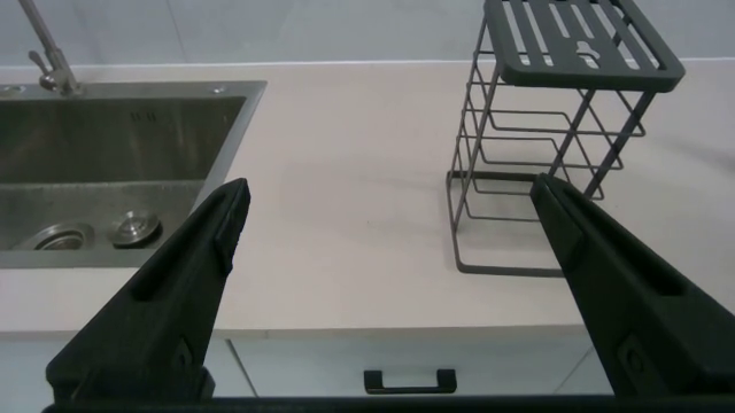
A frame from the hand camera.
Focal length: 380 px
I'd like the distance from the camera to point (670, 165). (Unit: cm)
Its depth is about 50cm.

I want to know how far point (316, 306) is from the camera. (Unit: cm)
The depth is 34cm.

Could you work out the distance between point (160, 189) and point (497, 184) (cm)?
That's roughly 60cm.

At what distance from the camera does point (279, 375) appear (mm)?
Roughly 400mm.

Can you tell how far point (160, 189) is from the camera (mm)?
Approximately 706mm.

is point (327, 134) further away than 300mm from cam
yes

